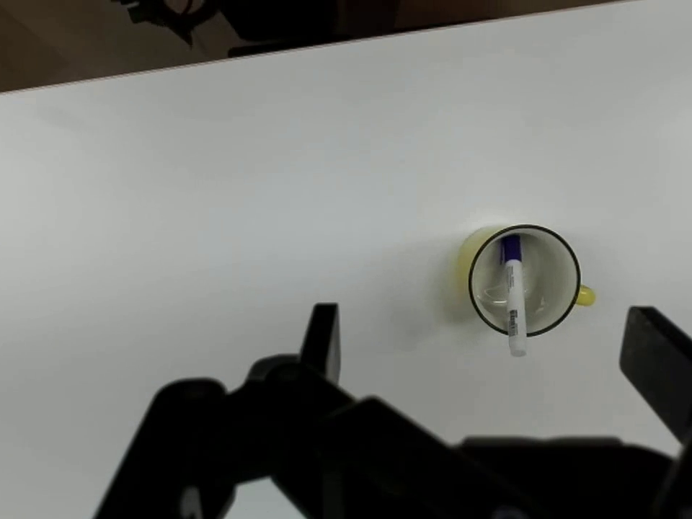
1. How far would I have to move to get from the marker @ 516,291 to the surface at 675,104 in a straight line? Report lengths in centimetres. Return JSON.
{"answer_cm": 25.5}
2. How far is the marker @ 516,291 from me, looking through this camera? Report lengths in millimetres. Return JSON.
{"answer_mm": 452}
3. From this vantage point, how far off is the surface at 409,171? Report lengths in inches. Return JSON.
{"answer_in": 20.1}
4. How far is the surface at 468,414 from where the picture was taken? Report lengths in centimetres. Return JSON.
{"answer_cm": 54.4}
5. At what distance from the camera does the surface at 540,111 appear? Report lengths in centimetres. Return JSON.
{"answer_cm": 50.1}
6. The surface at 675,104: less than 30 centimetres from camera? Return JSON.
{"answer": false}
